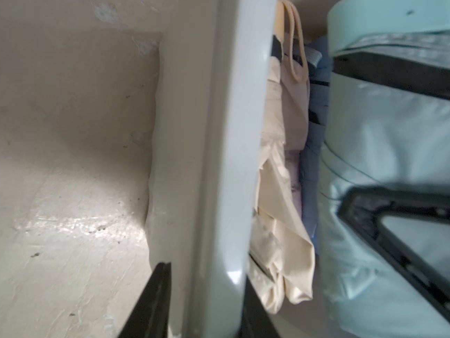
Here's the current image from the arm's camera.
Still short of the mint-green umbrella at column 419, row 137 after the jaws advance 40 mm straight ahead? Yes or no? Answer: No
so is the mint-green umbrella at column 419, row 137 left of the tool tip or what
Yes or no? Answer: No
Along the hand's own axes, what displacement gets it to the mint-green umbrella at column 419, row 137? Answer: 91 mm right / 46 mm up / 24 mm forward
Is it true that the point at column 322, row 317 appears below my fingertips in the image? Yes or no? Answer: Yes
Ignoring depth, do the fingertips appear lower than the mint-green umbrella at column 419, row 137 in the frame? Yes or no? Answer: Yes
